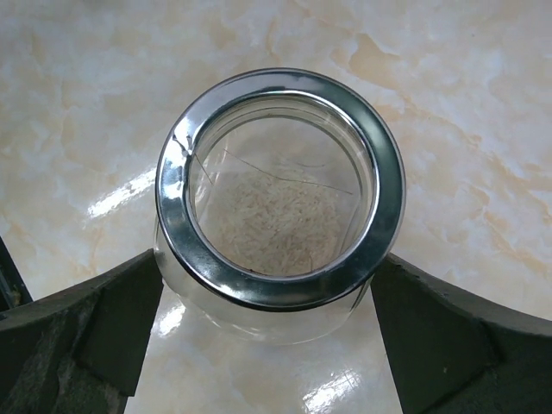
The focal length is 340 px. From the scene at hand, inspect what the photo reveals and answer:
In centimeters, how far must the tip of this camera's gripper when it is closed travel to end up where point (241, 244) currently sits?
3.2

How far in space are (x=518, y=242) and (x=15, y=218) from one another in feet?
0.959

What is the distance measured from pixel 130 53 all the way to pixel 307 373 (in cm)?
21.7

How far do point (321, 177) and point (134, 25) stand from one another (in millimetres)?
153

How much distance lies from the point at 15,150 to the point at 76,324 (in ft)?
0.552

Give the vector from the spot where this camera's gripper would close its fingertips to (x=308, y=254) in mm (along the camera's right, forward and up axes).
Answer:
(21, 31, -3)

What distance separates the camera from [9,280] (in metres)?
0.185

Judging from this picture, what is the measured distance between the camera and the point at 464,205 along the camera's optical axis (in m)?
0.199

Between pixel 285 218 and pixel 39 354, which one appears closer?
pixel 39 354

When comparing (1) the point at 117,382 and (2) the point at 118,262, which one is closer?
(1) the point at 117,382

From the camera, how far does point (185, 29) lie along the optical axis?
213 mm

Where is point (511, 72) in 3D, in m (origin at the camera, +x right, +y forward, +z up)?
(0.151, 0.214, 0.088)

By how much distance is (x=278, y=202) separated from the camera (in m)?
0.185

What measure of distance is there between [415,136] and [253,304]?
15.4cm

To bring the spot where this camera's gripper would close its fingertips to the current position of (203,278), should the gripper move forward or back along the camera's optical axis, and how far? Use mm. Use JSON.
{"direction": "back", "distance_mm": 41}

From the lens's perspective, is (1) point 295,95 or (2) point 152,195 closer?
(1) point 295,95

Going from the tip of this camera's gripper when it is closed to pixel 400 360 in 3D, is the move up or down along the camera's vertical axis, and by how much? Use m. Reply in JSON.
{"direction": "down", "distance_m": 0.031}

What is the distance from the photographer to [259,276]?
0.108 m

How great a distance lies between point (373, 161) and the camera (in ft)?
0.390

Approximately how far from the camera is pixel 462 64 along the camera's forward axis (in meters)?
0.214

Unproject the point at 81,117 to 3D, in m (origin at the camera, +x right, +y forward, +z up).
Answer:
(-0.117, 0.201, 0.055)

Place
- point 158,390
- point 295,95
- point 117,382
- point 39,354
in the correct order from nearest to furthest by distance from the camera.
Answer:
point 39,354, point 117,382, point 295,95, point 158,390

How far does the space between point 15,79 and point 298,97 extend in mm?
189

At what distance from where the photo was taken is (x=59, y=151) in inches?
7.78

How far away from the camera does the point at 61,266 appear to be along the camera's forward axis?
18.7 cm

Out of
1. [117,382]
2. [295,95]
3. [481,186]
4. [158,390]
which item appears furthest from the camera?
[481,186]

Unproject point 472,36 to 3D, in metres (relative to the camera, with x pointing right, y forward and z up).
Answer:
(0.128, 0.218, 0.113)
